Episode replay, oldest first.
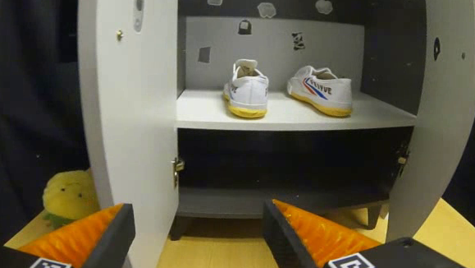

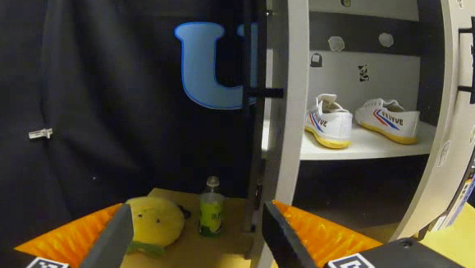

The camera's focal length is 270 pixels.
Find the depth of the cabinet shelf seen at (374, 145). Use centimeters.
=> 48.5
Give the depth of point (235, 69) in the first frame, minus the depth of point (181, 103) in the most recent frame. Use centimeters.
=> -33.9
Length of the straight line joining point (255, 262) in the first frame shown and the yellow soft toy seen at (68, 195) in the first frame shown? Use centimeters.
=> 42.7
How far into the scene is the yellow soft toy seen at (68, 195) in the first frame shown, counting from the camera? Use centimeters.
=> 48.5
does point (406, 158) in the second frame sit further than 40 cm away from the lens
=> yes
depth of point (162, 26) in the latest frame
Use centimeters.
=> 74.8
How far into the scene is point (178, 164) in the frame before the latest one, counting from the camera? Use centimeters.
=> 42.5
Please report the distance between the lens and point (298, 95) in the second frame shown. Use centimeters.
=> 18.9
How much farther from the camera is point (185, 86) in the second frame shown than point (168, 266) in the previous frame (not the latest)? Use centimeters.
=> 36.7
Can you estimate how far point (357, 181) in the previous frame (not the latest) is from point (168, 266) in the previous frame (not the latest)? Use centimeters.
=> 44.5
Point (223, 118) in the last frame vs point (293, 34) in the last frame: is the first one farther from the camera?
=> yes
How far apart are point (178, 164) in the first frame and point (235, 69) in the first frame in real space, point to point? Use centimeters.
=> 23.3
